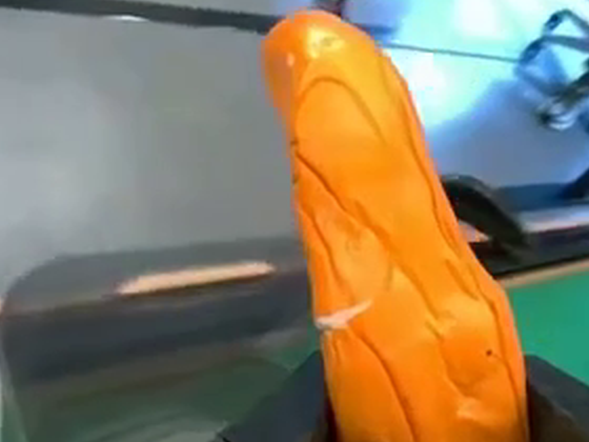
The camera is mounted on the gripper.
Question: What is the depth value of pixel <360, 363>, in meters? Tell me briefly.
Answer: Looks like 0.088 m.

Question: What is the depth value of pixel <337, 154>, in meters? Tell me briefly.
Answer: Looks like 0.097 m.

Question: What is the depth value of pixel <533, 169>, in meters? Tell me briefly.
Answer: Looks like 2.122 m.

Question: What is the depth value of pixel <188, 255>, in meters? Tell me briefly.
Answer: Looks like 0.231 m.

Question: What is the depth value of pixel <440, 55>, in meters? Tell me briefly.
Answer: Looks like 2.300 m.

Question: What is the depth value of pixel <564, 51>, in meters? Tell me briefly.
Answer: Looks like 2.622 m.

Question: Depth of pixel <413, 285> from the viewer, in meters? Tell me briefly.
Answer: The depth is 0.090 m.

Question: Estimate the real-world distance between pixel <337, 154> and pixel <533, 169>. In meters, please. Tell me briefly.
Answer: I'd say 2.167 m.

